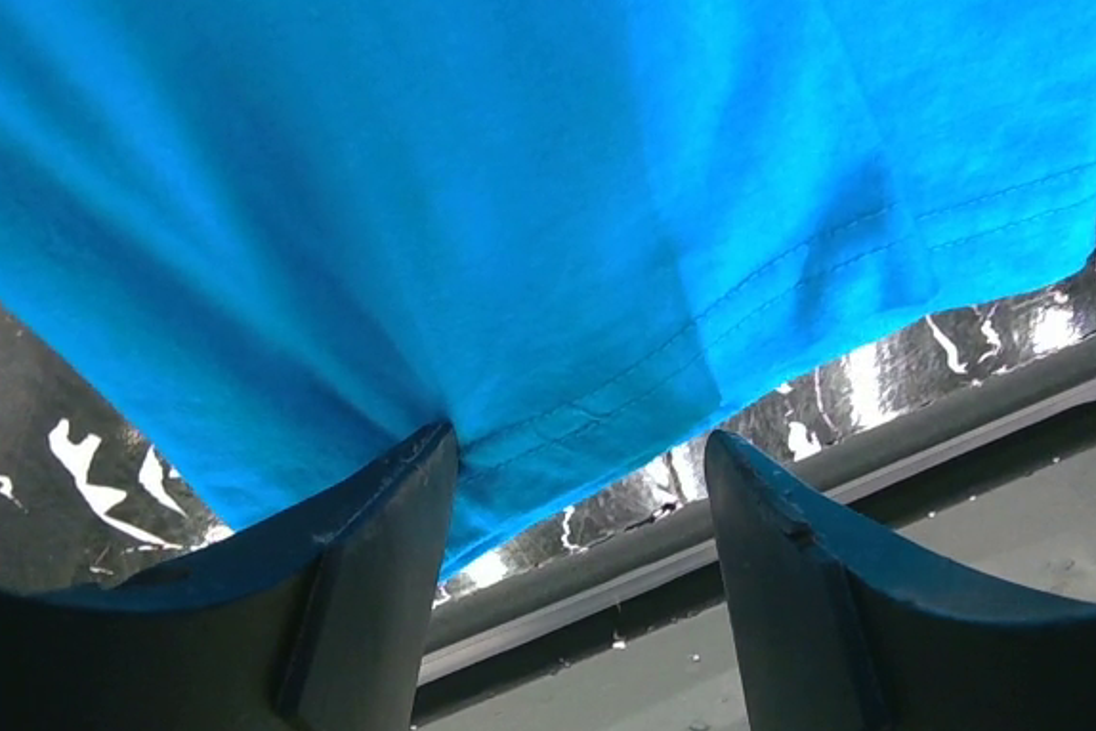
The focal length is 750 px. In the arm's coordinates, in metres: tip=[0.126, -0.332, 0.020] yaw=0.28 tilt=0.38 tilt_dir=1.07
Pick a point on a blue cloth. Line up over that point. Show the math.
Blue cloth: pixel (558, 168)
Spot straight below the gripper: (575, 449)
Gap right in the picture ≈ -0.002 m
Gap up in the picture ≈ 0.056 m
Picture right, in the arm's axes = (cos(yaw), sin(yaw)) = (cos(0.28), sin(0.28)) = (0.961, 0.276)
Picture up, in the arm's axes = (-sin(yaw), cos(yaw)) = (-0.276, 0.961)
Move = gap right * picture right + gap up * picture up = -0.002 * (0.961, 0.276) + 0.056 * (-0.276, 0.961) = (-0.017, 0.053) m
New position = tip + move = (0.126, -0.332) + (-0.017, 0.053) = (0.109, -0.279) m
Distance to move = sqrt((-0.017)^2 + 0.053^2) = 0.056 m
Lined up before the move (within 0.02 m)? 0.056 >= 0.02, so no
